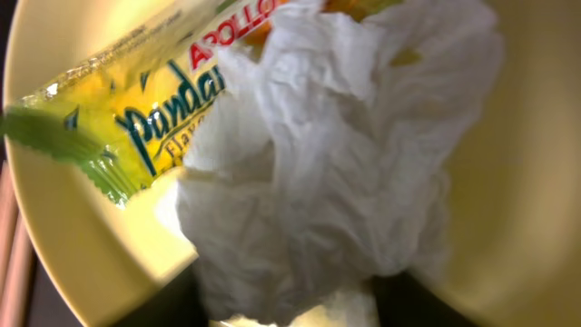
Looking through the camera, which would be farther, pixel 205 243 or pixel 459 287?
pixel 459 287

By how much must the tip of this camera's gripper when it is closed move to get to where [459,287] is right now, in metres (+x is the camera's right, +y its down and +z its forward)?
(0.060, 0.009, 0.006)

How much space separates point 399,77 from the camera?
0.086 m

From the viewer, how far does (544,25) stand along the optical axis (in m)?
0.093

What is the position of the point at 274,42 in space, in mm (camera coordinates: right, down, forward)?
(-4, -36, 87)

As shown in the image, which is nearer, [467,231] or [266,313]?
[266,313]

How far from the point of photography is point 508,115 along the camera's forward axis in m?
0.096

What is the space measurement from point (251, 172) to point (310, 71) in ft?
0.108

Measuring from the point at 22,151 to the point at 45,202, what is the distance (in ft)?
0.056

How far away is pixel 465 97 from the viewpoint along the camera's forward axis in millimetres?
91

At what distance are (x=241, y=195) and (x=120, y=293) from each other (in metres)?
0.059

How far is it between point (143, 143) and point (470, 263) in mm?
116

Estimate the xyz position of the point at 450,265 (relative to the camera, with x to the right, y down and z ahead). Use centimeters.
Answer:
(5.6, 3.6, 10.0)

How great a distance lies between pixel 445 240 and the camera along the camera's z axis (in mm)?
94

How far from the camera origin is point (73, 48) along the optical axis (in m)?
0.093

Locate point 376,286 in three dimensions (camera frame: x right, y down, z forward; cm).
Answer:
(2.3, 3.3, 7.8)

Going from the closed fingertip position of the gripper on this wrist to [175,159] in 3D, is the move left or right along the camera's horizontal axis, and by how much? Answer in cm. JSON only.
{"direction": "left", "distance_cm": 3.7}

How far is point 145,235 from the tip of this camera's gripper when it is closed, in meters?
0.052

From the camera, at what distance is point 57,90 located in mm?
80

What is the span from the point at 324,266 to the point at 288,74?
54 mm

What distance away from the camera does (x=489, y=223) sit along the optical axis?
9.9cm

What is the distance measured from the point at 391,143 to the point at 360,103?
0.048 ft

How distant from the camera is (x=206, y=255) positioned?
79 millimetres

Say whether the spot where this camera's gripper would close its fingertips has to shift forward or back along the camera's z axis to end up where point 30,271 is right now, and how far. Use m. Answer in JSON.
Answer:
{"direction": "forward", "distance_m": 0.020}
